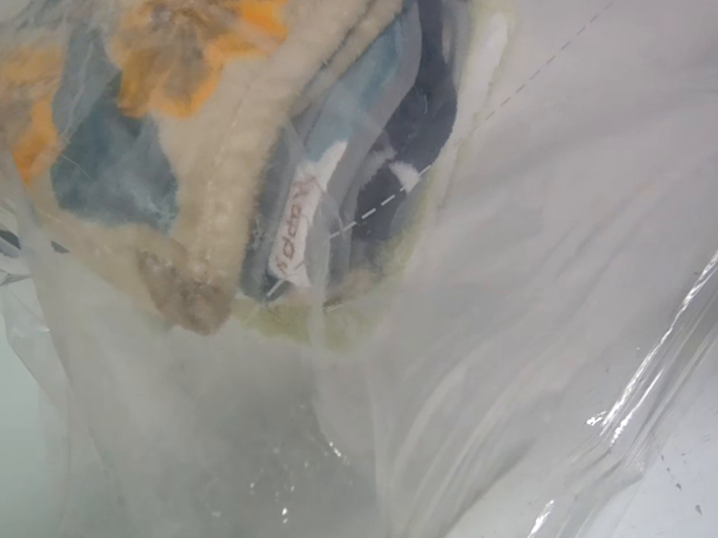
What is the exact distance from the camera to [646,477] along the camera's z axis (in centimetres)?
22.6

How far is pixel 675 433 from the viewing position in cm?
22.6

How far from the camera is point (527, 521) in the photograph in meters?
0.242

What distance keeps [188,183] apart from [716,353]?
0.261 meters

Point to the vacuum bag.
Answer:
(612, 210)

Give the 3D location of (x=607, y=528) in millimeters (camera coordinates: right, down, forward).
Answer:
(126, 123, 226)

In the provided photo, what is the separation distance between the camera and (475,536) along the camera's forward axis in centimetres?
24.9

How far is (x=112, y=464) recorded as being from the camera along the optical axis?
351 mm

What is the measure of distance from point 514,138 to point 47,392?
0.395 meters

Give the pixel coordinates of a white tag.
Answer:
(301, 223)

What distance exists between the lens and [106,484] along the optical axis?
353 mm

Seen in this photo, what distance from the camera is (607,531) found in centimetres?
22.6

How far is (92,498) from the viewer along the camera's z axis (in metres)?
0.356

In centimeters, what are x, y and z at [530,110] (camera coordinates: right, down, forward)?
(10.2, -8.6, 28.2)
